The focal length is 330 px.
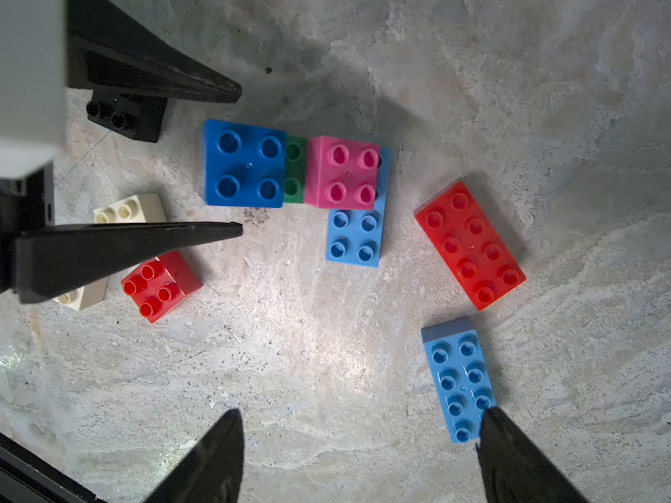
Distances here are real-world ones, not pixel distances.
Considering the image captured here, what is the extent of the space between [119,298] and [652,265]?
33.9 cm

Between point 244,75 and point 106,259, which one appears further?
point 244,75

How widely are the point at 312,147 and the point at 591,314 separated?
0.615 ft

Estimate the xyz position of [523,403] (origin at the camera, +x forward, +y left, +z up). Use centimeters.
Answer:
(21.0, -12.0, -9.0)

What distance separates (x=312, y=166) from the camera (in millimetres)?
169

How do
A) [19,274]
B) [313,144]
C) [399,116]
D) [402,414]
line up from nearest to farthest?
[19,274], [313,144], [399,116], [402,414]

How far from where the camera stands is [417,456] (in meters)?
0.23

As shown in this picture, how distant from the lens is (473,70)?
0.18m

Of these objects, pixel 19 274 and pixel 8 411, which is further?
pixel 8 411

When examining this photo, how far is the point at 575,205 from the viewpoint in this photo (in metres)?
0.18

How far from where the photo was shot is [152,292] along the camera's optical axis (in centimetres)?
21.9

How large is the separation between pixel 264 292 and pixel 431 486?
167 millimetres

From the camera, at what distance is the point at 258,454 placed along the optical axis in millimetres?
251

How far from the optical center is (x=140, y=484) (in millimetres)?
273

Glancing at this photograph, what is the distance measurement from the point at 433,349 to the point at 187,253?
0.17 meters

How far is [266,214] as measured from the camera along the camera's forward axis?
0.708ft

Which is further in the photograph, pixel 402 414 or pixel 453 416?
pixel 402 414

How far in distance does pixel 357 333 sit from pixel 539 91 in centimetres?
17.2

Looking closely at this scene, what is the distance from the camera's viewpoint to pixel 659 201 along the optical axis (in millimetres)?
177

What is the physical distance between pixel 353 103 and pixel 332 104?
1.2cm

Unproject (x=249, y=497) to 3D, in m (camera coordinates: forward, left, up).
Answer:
(0.258, 0.062, -0.167)

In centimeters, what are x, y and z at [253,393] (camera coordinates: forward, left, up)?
(24.3, 5.6, -9.2)

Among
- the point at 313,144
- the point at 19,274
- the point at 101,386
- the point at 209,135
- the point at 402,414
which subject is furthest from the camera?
the point at 101,386
